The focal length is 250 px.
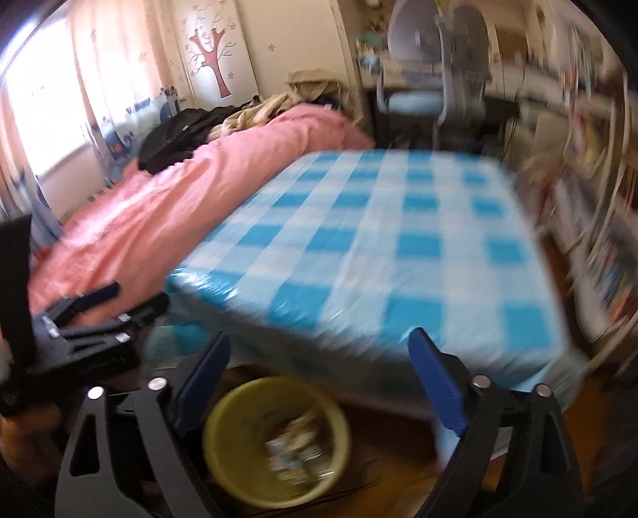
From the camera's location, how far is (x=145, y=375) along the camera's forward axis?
0.295m

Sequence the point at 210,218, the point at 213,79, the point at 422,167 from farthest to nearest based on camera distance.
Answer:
the point at 213,79
the point at 422,167
the point at 210,218

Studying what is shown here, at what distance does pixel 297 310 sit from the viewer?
0.785ft

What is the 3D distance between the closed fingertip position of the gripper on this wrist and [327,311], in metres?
0.102

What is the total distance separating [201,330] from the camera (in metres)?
0.358

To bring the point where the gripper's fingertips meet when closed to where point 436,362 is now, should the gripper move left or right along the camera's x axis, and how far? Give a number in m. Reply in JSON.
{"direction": "right", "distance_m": 0.045}

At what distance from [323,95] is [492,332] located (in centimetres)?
133.7

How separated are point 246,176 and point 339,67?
1.063m

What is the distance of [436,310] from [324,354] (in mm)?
113

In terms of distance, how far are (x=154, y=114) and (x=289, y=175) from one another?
56.77 inches

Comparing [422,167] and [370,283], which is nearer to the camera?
[370,283]

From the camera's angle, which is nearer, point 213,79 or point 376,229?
point 376,229

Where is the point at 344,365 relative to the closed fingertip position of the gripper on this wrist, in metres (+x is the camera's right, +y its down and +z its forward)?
(0.025, 0.060, 0.100)

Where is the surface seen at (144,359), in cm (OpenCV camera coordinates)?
(-27.7, 14.6, 29.8)

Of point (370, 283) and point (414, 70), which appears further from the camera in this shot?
point (414, 70)

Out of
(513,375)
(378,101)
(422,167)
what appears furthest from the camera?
(378,101)

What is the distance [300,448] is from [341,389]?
0.823 ft

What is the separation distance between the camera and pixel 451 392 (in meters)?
0.068

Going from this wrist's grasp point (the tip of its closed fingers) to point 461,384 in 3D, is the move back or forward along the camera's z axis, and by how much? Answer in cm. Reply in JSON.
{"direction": "back", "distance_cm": 6.1}

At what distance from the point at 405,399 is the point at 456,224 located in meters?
0.234

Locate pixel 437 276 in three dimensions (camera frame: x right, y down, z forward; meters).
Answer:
(0.124, 0.009, 0.236)

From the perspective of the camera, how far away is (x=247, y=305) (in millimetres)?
258

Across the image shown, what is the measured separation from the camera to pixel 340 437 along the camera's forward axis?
278 millimetres

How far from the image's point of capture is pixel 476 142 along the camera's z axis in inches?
48.83

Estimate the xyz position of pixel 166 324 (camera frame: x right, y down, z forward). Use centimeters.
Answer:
(-23.8, 8.8, 32.5)

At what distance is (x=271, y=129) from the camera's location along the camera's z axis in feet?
2.425

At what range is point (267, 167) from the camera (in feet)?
1.775
